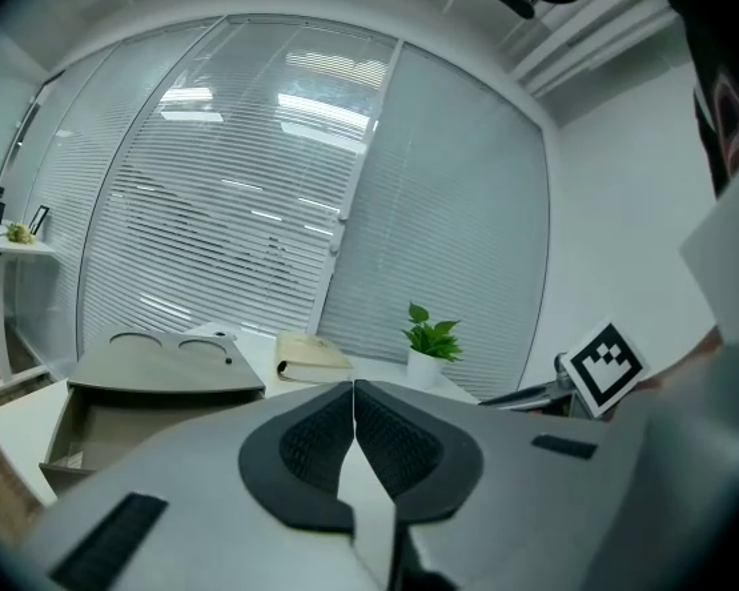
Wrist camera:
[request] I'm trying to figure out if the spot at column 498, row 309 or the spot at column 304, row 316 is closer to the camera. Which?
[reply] the spot at column 304, row 316
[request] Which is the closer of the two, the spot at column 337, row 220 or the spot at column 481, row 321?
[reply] the spot at column 337, row 220
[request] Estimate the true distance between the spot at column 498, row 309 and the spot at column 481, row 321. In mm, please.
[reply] 117 mm
